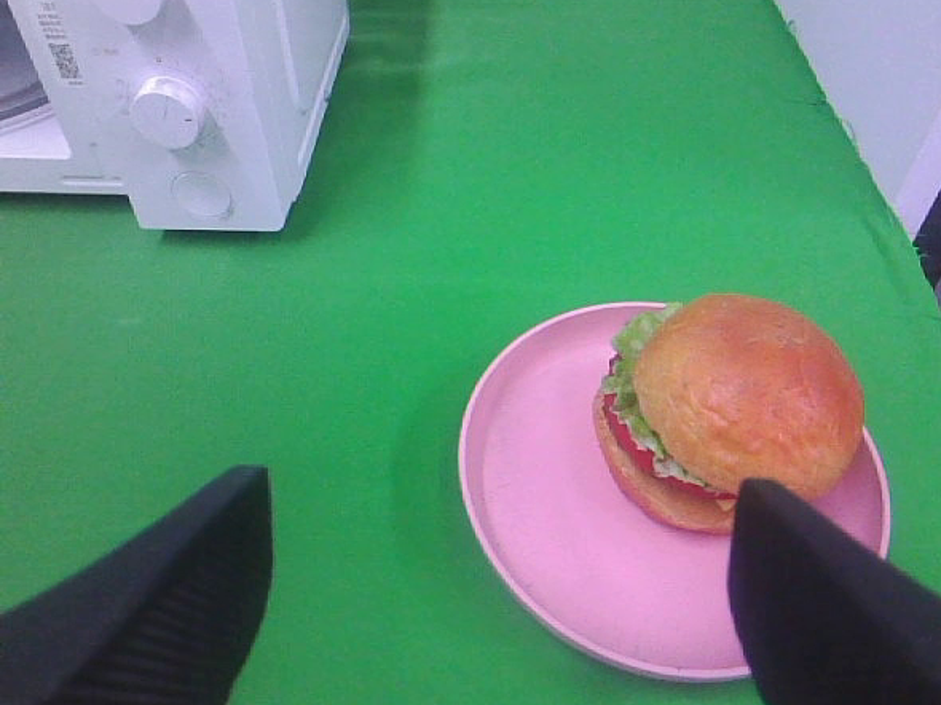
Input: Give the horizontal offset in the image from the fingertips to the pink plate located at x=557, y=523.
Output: 1.0 inches right
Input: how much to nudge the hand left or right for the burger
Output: 3.7 inches right
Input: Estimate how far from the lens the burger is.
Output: about 13.0 inches
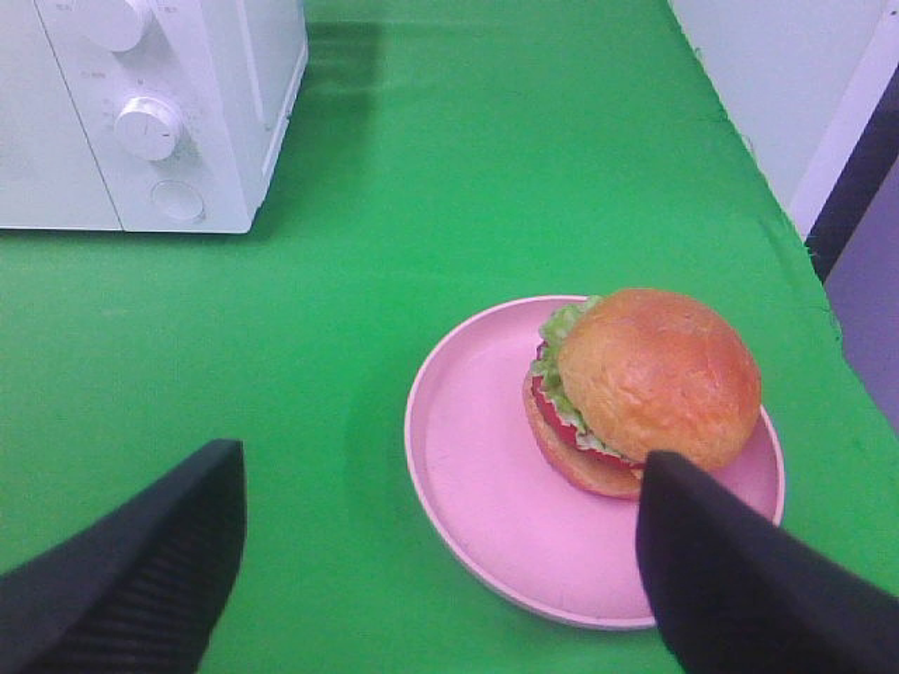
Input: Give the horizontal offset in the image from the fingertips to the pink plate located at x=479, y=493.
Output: 0.8 inches right
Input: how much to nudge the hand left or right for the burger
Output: 3.9 inches right
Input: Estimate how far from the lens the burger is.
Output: about 12.9 inches
